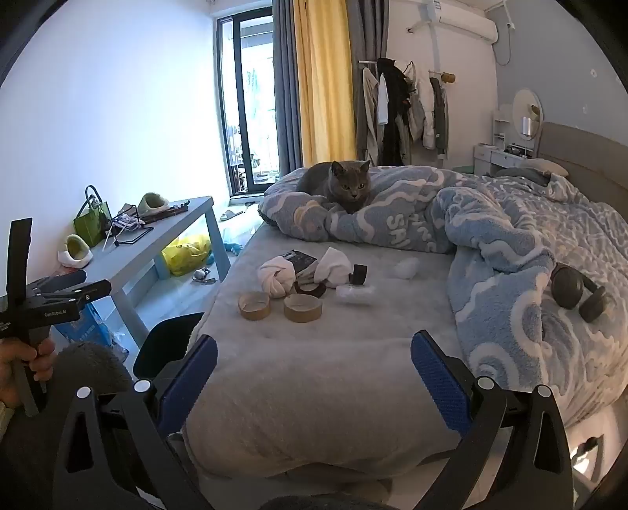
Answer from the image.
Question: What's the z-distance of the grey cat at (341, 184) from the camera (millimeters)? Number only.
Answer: 554

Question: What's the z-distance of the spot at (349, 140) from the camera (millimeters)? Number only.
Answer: 1934

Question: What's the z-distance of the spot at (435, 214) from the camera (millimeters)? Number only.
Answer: 511

